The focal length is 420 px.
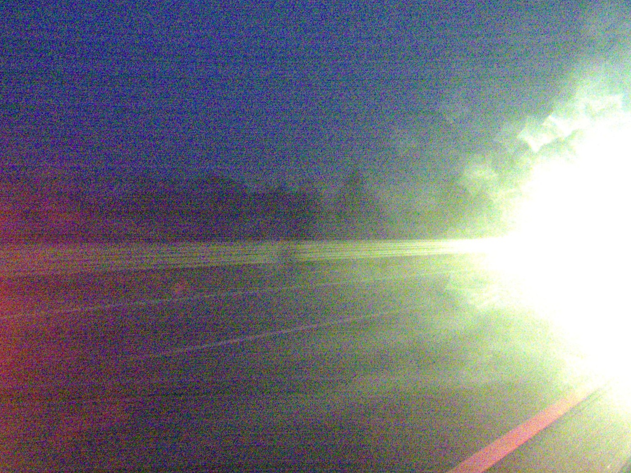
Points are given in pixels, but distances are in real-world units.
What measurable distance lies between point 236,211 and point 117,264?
196 feet

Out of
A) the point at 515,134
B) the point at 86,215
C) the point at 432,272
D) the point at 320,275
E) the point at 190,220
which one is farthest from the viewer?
the point at 190,220

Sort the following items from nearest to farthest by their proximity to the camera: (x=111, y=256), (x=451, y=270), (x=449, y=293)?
(x=449, y=293) → (x=111, y=256) → (x=451, y=270)

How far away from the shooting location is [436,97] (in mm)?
1212

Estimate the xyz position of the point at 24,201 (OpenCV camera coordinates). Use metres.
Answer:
(-1.67, -0.19, 2.44)

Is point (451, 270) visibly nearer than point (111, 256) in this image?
No

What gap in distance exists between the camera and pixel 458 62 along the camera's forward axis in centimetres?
106

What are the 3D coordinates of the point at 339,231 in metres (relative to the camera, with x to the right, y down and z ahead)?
(1.88, -0.38, 32.87)

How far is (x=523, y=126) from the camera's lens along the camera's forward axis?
2568 mm

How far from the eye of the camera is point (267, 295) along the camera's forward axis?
957cm

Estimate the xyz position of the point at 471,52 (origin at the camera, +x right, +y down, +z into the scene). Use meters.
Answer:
(0.39, -0.44, 1.04)

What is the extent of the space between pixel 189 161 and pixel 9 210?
1.05 metres

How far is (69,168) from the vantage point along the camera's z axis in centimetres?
249

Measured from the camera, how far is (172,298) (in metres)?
9.03

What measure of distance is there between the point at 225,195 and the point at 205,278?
59533 millimetres

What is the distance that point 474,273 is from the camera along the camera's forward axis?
14.7 m

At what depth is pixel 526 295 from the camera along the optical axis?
9706mm

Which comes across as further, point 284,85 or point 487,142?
point 487,142

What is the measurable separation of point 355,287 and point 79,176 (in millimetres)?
8905

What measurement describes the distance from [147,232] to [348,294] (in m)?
33.6

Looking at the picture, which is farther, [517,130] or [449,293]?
[449,293]

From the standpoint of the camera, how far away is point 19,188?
2400mm

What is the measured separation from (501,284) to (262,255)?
7536 mm
